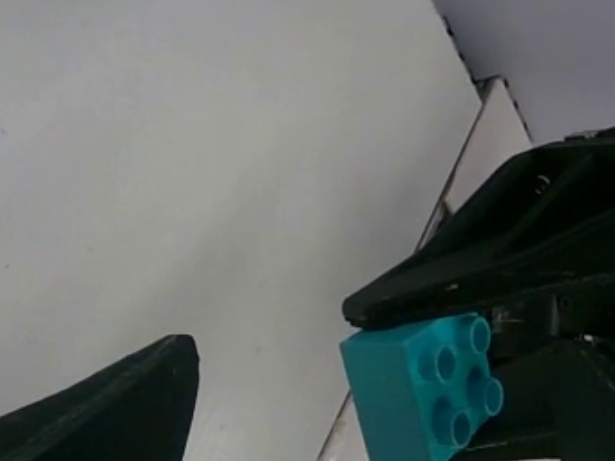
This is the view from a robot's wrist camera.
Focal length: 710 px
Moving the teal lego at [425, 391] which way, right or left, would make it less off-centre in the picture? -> left
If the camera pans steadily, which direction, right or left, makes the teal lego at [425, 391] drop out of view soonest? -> left
